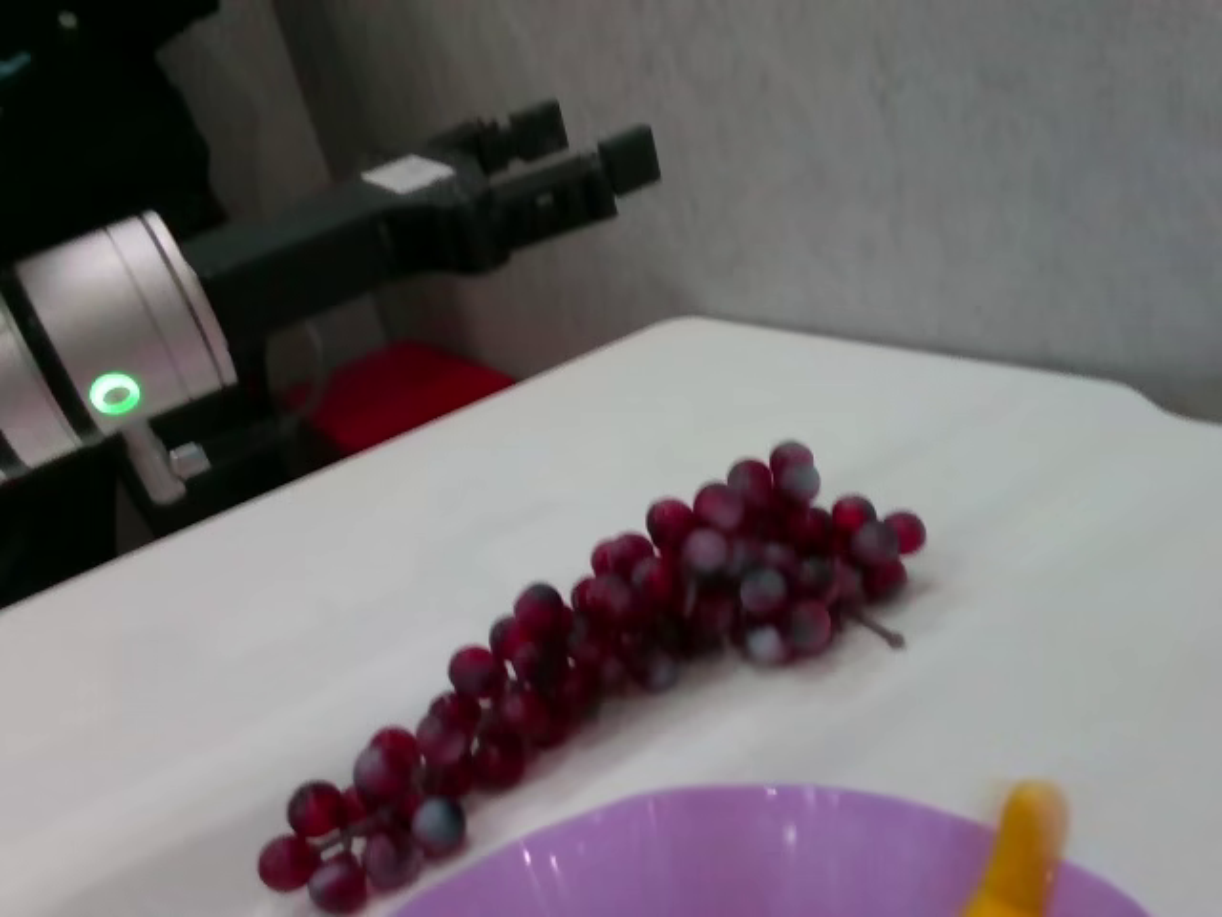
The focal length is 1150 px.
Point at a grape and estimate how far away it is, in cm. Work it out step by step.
Position in the image: (287, 860)
Edge pixels: (267, 844), (305, 882)
Size in pixels = √((305 - 267)² + (882 - 844)²) = 54 px
True size ≈ 1.8 cm
Depth = focal length · true size / size in pixels = 1150 · 1.8 / 54 = 38.3 cm
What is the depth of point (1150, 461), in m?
0.48
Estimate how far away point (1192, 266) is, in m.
0.49
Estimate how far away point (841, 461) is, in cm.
54.4
